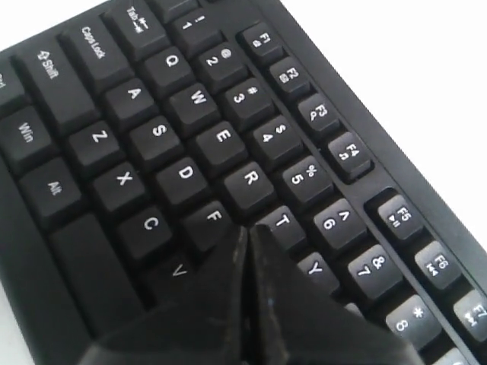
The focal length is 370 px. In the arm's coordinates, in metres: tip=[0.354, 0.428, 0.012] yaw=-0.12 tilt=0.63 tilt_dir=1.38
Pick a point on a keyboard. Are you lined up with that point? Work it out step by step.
Keyboard: at (163, 123)
Where the gripper would land if it went straight down: (246, 273)
Gap right in the image ≈ -0.032 m
Gap up in the image ≈ 0.053 m
Image right, in the arm's axes = (cos(yaw), sin(yaw)) = (cos(-0.12), sin(-0.12)) = (0.993, -0.120)
Image up, in the arm's axes = (-sin(yaw), cos(yaw)) = (0.120, 0.993)
Move = gap right × image right + gap up × image up = -0.032 × (0.993, -0.120) + 0.053 × (0.120, 0.993) = (-0.025, 0.056) m
Target = tip + move = (0.354, 0.428) + (-0.025, 0.056) = (0.329, 0.484) m
Distance to move = √((-0.025)² + 0.056²) = 0.061 m
Lined up (within 0.02 m)? 0.061 ≥ 0.02, so no
